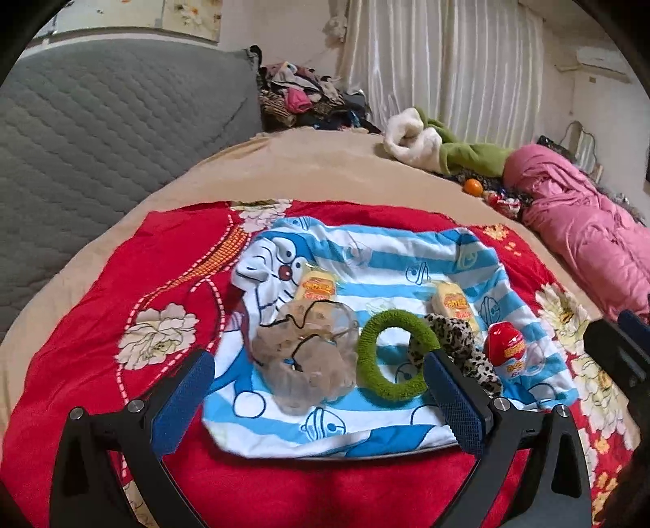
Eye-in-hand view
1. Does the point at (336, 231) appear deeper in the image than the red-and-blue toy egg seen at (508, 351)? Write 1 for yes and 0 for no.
1
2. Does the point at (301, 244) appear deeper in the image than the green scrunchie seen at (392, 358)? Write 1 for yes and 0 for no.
1
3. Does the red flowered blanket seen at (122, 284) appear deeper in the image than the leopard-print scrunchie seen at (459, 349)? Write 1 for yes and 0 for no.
1
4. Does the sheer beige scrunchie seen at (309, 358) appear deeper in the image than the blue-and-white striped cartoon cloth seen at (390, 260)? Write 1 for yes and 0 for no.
0
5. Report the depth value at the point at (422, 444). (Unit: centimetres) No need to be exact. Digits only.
14
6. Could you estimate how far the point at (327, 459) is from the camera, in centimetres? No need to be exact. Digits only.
14
